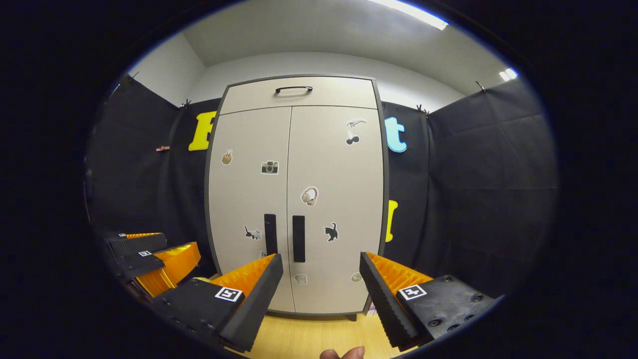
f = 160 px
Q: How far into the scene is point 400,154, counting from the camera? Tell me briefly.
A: Its depth is about 926 mm.
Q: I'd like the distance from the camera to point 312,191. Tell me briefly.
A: Its depth is about 406 mm.
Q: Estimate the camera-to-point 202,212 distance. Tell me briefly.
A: I'd say 695 mm.
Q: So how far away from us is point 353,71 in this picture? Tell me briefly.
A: Somewhere near 1055 mm.
